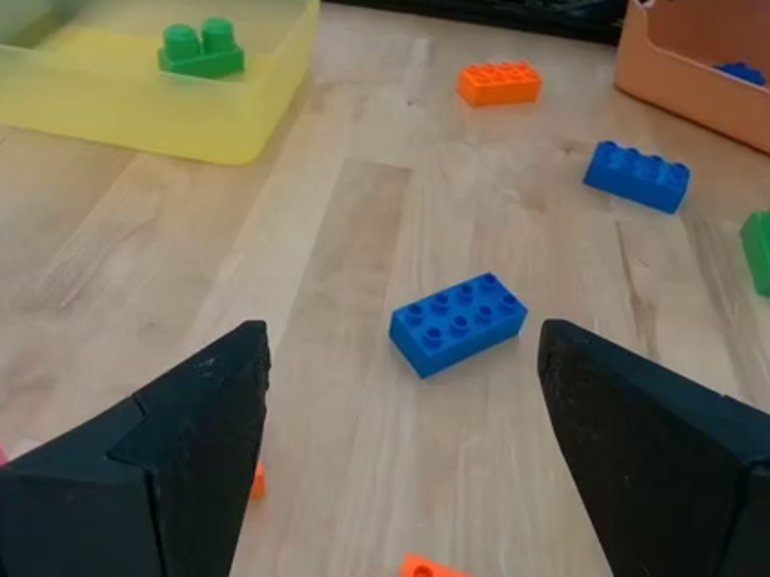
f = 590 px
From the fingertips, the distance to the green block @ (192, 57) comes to 16.9 inches.
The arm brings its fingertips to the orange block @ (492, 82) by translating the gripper 4.2 inches right, 1.0 inches up and 16.0 inches forward.
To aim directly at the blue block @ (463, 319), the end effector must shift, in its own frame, down.
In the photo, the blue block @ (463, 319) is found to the right of the gripper.
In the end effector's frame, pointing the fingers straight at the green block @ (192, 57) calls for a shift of 5.4 inches left and 1.8 inches up.
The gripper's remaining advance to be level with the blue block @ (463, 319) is 6.7 inches.
